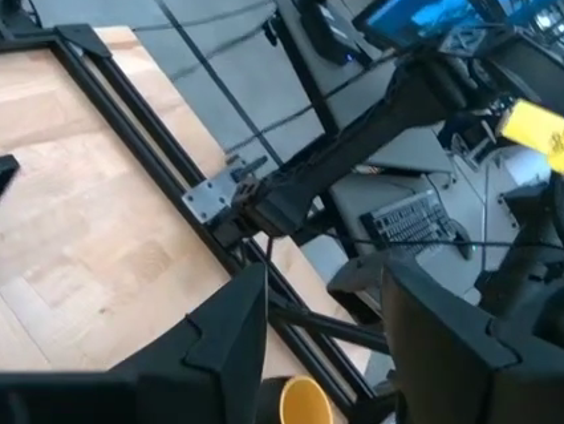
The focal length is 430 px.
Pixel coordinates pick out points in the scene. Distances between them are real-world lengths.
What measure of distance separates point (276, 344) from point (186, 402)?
25.01 inches

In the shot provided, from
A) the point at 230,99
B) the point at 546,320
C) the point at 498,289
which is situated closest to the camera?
the point at 546,320

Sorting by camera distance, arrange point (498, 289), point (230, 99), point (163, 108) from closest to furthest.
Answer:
point (498, 289) < point (163, 108) < point (230, 99)

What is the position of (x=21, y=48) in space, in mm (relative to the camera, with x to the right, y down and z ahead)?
(-347, -218, 571)

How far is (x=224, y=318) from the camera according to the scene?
0.07 metres

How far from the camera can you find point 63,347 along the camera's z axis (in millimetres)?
437

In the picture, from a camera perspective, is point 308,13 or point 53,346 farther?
point 308,13

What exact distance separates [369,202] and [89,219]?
62.3 centimetres

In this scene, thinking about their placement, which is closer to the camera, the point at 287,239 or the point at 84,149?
the point at 84,149

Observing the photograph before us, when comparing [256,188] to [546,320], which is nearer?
[546,320]

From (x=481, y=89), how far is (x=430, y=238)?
0.69 meters

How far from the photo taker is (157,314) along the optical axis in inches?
21.00

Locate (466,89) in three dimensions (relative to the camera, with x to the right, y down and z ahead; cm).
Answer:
(19.8, -13.1, 45.5)

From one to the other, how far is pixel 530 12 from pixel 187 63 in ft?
5.84

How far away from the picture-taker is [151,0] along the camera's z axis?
2.50m

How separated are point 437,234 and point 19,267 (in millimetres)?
971

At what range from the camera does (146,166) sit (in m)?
0.63

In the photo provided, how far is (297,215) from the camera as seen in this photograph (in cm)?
58.2

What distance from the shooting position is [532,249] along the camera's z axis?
207 mm

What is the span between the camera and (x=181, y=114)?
2.422 feet

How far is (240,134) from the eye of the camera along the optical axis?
2464mm

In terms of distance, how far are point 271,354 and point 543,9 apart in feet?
3.93

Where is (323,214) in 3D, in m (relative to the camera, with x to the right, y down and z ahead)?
(0.087, 0.006, 0.909)
